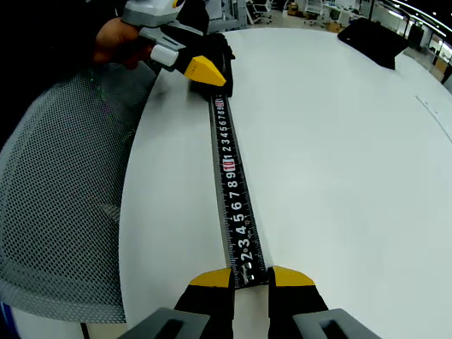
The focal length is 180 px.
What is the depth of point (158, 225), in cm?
14.2
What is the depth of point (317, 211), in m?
0.143
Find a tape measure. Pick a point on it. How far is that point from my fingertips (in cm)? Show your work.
Where the fingertips would meet: pixel (257, 260), depth ~ 12.5 cm
Tape measure: pixel (242, 241), depth ~ 11.9 cm
Ahead = object depth - fingertip depth = 11.9 - 12.5 = -0.6 cm
Right of the fingertips ~ -1.1 cm
Down from the fingertips ~ -1.8 cm
Total distance = sqrt(ahead**2 + right**2 + down**2) = sqrt((-0.6)**2 + (-1.1)**2 + (-1.8)**2) = 2.2 cm
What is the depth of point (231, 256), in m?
0.113
